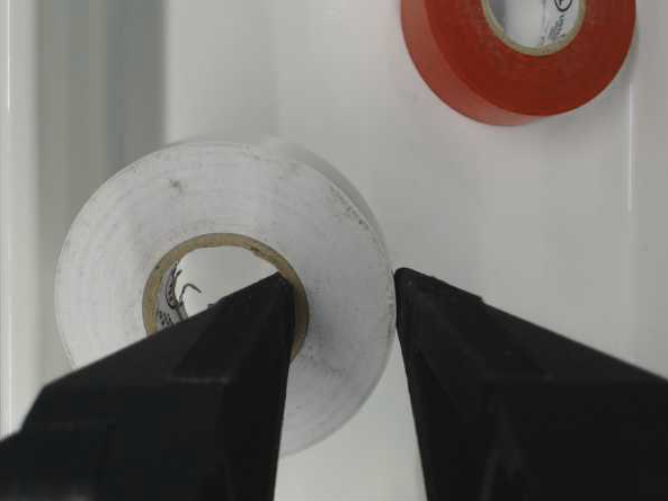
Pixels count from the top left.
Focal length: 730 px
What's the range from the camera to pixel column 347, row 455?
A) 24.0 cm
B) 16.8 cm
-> A)
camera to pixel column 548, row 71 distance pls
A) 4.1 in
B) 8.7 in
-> B)
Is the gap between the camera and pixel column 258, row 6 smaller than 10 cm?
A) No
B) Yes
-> A)
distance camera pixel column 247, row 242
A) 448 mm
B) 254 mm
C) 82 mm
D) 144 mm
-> D)
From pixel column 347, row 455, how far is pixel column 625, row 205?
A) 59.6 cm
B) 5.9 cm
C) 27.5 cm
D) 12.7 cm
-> D)
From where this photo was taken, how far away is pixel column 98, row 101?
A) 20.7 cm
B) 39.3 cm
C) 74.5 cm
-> A)
